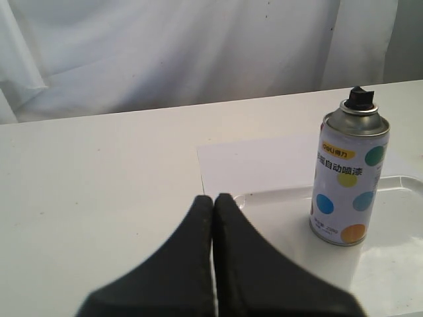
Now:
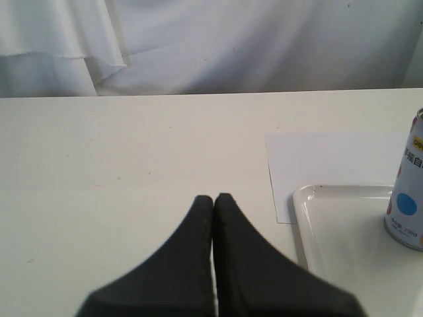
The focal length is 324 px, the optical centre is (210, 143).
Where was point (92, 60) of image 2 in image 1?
[7, 84]
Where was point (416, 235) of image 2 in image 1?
[336, 232]
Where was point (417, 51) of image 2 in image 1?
[330, 56]
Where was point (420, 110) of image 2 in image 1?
[326, 116]
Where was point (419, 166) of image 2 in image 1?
[330, 168]
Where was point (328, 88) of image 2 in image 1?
[256, 95]
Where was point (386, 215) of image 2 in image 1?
[310, 215]
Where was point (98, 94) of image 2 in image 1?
[17, 120]
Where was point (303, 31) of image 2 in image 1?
[227, 43]
